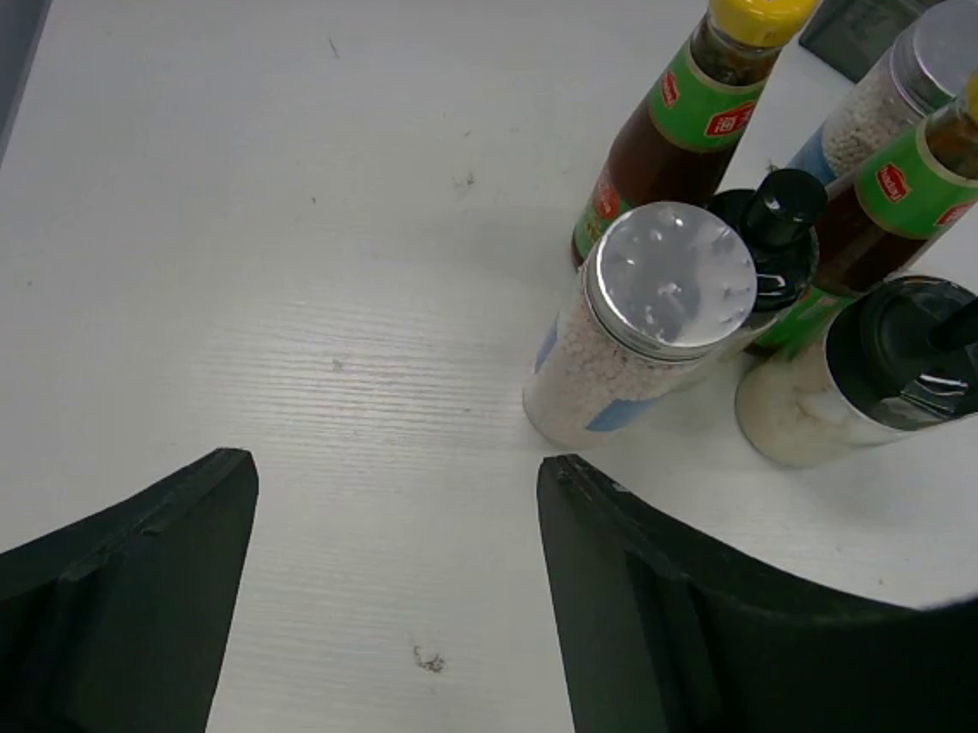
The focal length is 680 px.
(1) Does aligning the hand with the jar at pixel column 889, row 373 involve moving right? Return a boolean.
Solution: True
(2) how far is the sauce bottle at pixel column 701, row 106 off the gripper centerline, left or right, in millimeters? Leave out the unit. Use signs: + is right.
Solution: 112
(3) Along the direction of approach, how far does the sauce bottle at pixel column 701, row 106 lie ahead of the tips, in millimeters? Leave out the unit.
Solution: 164
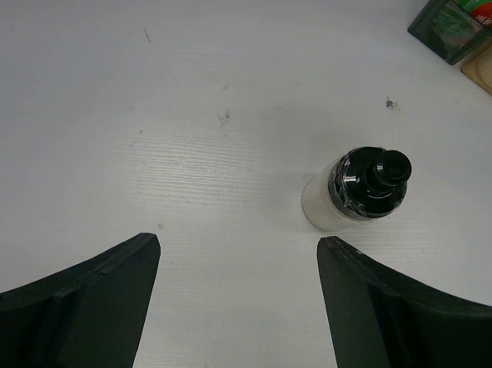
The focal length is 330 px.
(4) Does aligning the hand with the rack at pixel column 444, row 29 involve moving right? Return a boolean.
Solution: True
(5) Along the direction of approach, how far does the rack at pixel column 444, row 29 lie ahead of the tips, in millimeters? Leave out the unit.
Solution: 301
